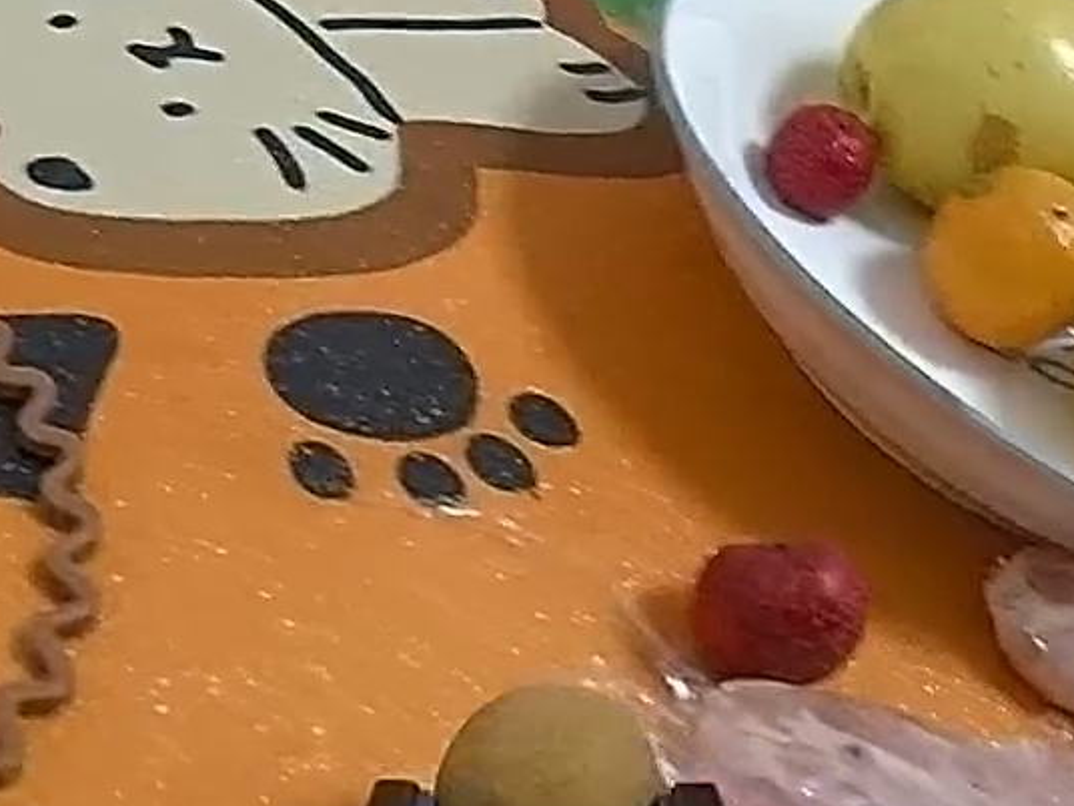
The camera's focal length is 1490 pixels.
estimated width of the red fruit at [772, 608]: 0.026 meters.
